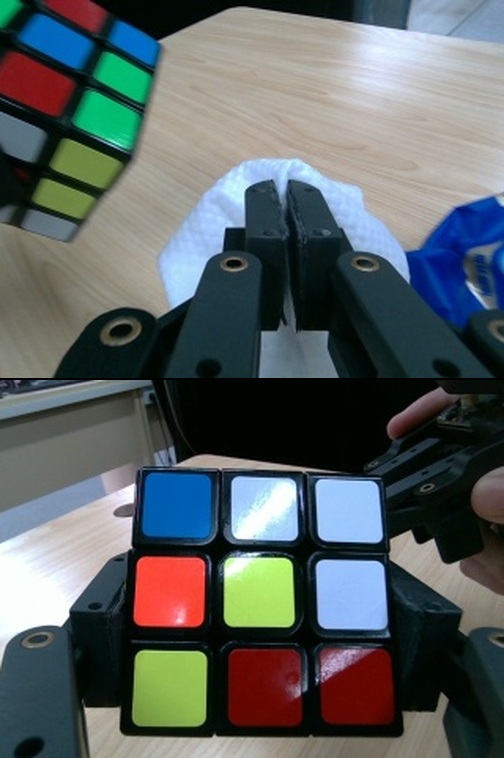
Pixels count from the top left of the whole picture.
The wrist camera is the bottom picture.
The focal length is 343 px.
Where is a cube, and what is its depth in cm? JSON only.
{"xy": [258, 601], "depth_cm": 7.5}
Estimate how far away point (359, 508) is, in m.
0.079
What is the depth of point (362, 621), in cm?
7.4
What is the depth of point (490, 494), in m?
0.118
